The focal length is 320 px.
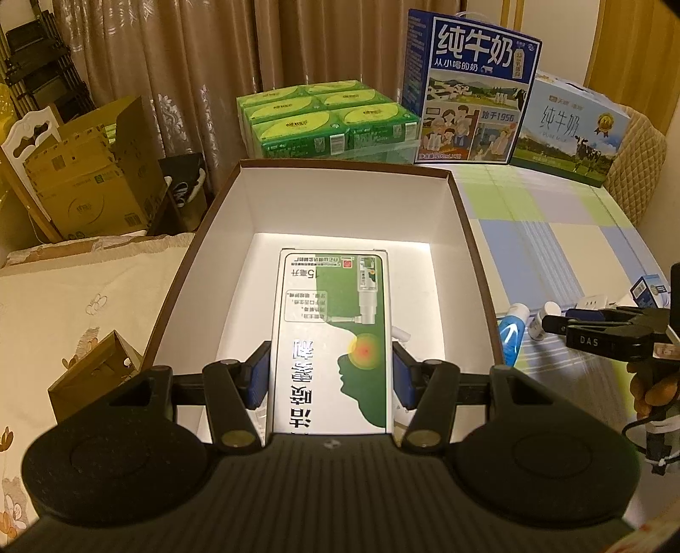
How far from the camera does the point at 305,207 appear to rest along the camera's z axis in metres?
0.387

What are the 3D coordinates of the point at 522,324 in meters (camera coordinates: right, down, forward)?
(0.218, 0.063, 0.311)

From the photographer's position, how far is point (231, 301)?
1.160ft

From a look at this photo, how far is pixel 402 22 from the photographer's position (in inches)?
39.70

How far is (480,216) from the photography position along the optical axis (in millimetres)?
456

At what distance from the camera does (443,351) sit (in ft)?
1.033

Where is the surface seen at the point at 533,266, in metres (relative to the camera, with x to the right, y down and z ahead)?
(0.290, -0.004, 0.392)

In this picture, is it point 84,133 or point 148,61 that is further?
point 148,61

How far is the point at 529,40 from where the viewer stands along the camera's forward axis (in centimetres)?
35.0

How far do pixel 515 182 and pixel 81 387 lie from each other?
0.956 metres

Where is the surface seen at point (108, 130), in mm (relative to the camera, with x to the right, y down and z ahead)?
(-633, -393, 669)

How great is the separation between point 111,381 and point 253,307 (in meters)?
0.453

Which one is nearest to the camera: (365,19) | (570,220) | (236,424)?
(236,424)

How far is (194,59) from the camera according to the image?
1088 millimetres

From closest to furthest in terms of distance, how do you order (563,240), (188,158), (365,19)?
(563,240)
(365,19)
(188,158)

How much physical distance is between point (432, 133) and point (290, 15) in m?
0.994

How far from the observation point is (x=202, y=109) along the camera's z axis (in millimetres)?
1294

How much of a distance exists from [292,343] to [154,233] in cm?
103.7

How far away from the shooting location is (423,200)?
361 mm

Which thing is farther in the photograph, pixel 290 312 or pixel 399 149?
pixel 399 149

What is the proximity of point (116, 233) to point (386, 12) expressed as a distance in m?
1.347

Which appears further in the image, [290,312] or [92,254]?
[92,254]

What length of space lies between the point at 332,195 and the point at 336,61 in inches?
46.66
